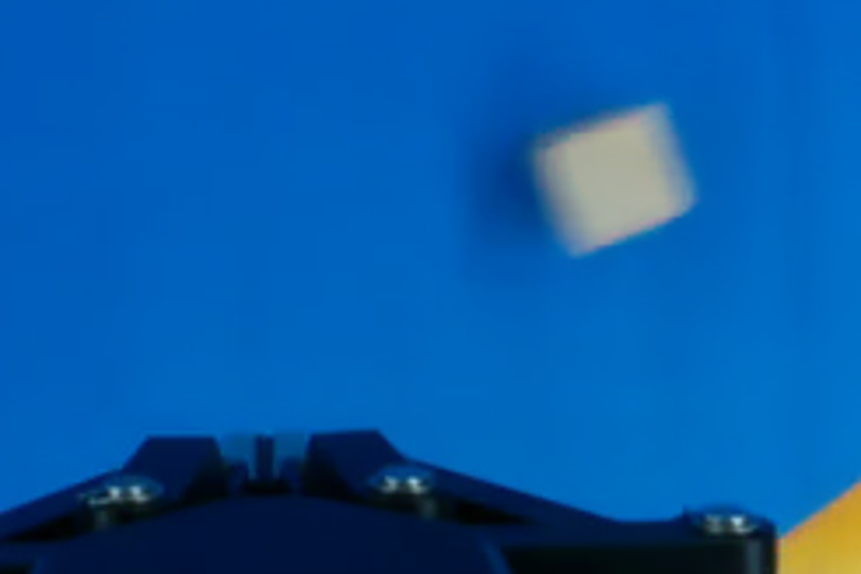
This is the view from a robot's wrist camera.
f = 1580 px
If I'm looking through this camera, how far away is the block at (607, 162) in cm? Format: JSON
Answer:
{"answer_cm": 42.9}
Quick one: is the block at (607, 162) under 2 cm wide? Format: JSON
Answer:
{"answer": false}
